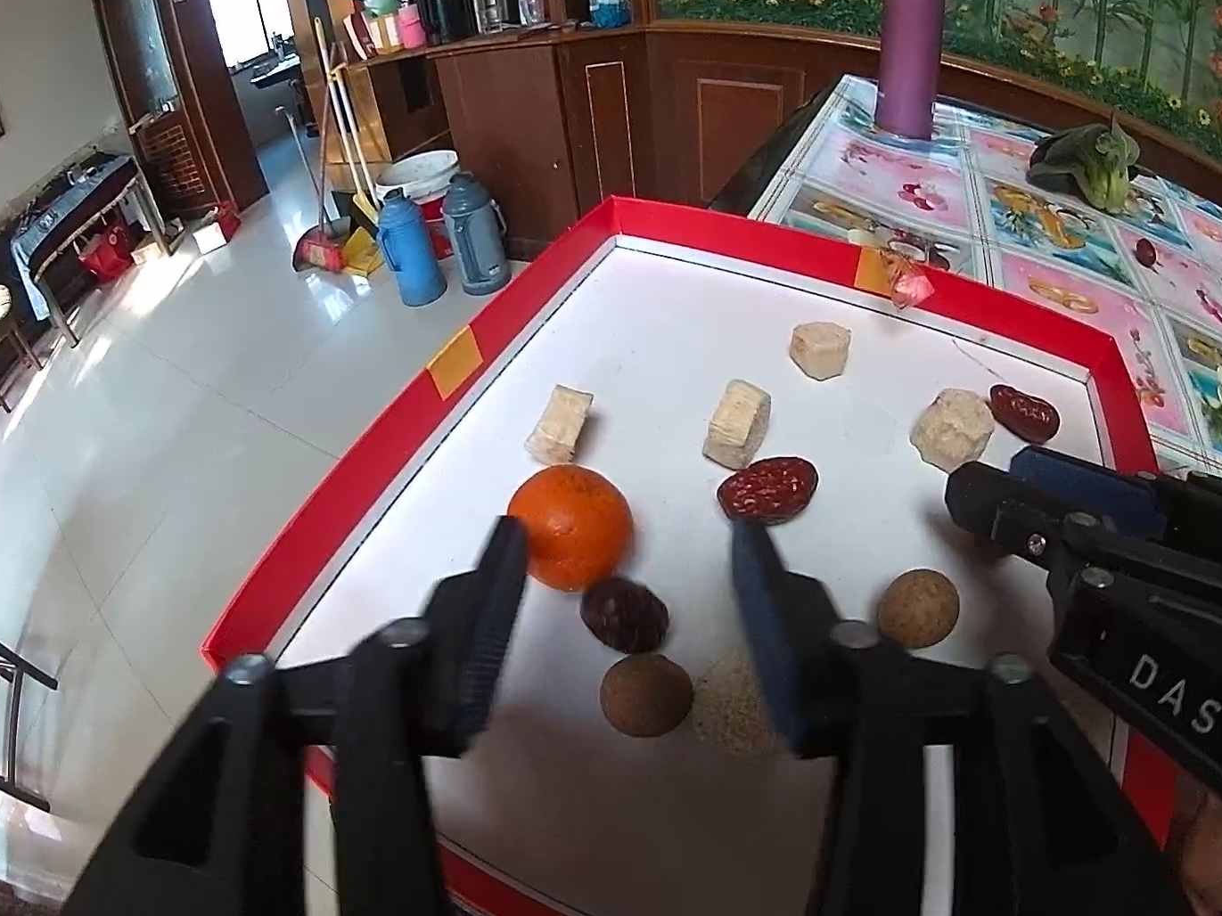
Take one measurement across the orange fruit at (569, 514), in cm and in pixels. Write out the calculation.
True size ≈ 3.2 cm
Edges: (553, 466), (593, 582)
Apparent size = √((593 − 553)² + (582 − 466)²) = 123 px
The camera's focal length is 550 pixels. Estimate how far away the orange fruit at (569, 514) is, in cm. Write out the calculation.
Depth = focal length × true size / apparent size = 550 × 3.2 / 123 = 14.3 cm
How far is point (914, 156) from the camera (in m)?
0.405
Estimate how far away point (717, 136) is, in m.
1.326
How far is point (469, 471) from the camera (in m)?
0.181
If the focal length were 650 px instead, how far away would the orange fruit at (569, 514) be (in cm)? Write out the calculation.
Depth = focal length × true size / apparent size = 650 × 3.2 / 123 = 16.9 cm
